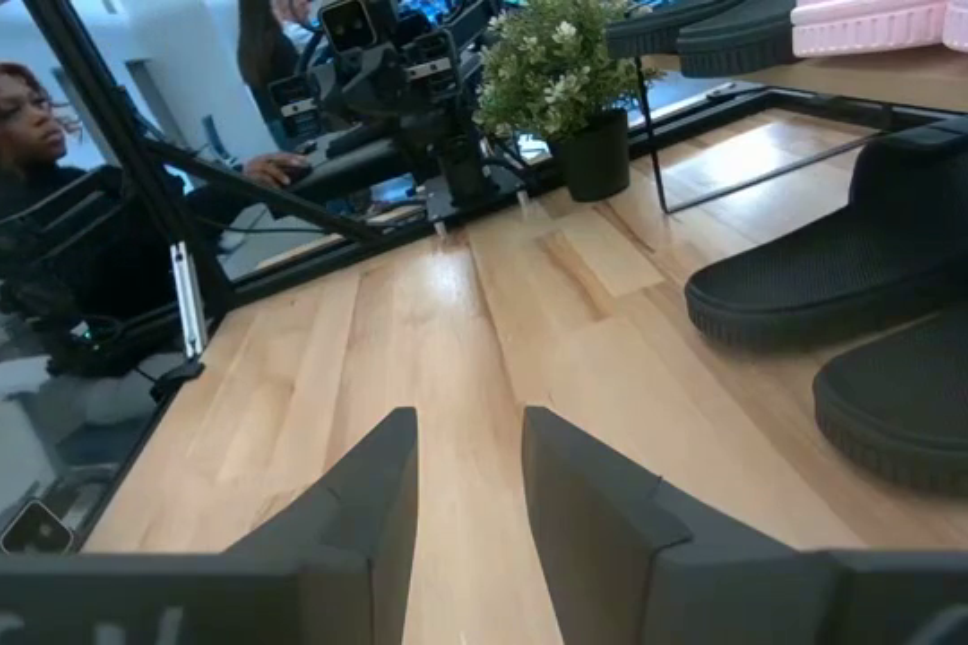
| viewer distance to the pink slide near [839, 25] | 23 cm |
| fingertips → the black slide near [898, 253] | 33 cm |
| the pink slide near [839, 25] left-right relation to gripper | right |
| gripper line to the pink slide near [839, 25], vertical (wrist cam) | 9 cm up |
